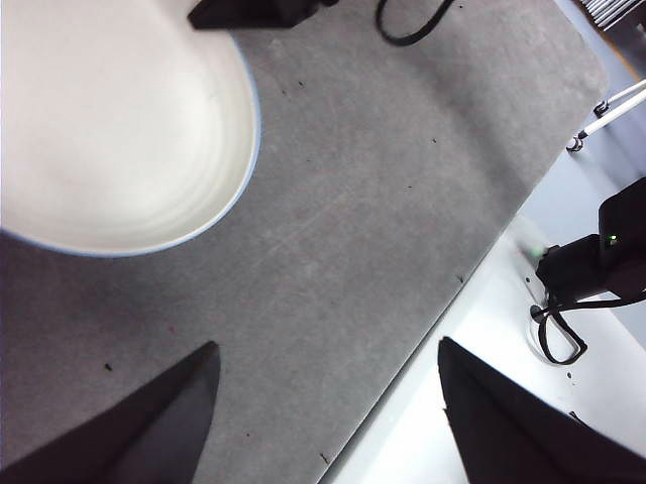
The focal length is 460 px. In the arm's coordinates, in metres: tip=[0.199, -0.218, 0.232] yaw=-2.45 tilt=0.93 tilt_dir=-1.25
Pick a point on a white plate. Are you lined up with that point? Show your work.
White plate: at (131, 118)
Where the gripper would land, going straight down: (189, 430)
Error right in the image ≈ -0.071 m
Error up in the image ≈ 0.163 m
Image right, in the arm's axes = (cos(yaw), sin(yaw)) = (cos(-2.45), sin(-2.45)) = (-0.770, -0.638)
Image up, in the arm's axes = (-sin(yaw), cos(yaw)) = (0.638, -0.770)
Move = error right × image right + error up × image up = -0.071 × (-0.770, -0.638) + 0.163 × (0.638, -0.770) = (0.159, -0.080) m
Goal = tip + move = (0.199, -0.218) + (0.159, -0.080) = (0.358, -0.298) m
Length of the move = √(0.159² + (-0.080)²) = 0.178 m
Lined up (within 0.02 m)? 0.178 ≥ 0.02, so no
